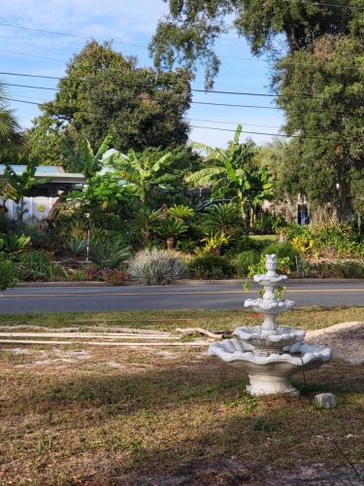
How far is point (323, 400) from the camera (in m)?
6.910
